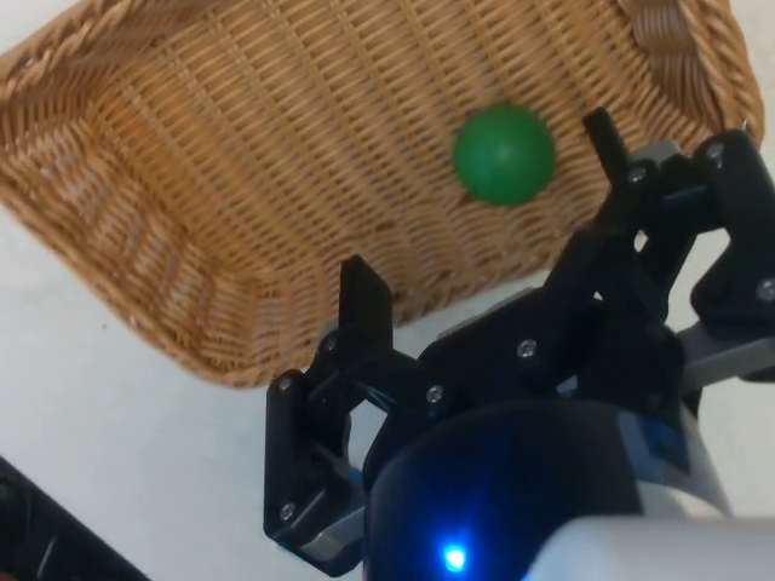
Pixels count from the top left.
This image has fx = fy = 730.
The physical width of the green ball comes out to 43 mm.
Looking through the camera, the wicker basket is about 365 mm away.
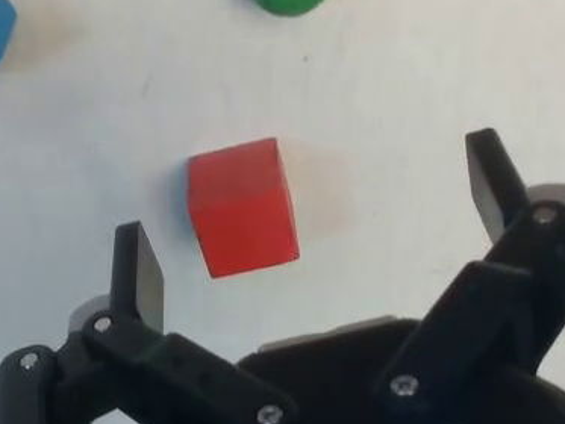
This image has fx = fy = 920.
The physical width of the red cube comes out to 52 mm.
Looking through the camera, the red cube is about 465 mm away.
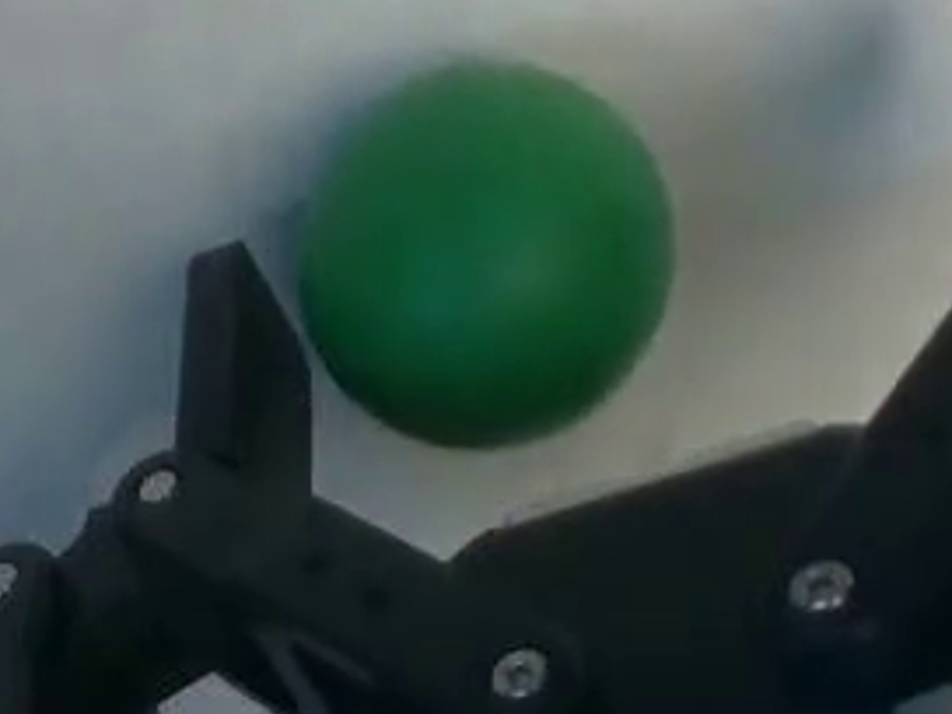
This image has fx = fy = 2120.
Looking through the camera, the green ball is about 225 mm away.
